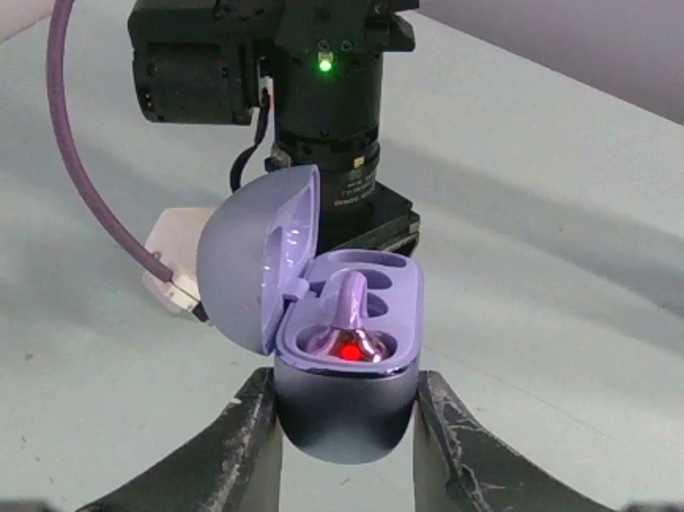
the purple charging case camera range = 11.9 cm
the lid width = 2.1 cm
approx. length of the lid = 3.3 cm
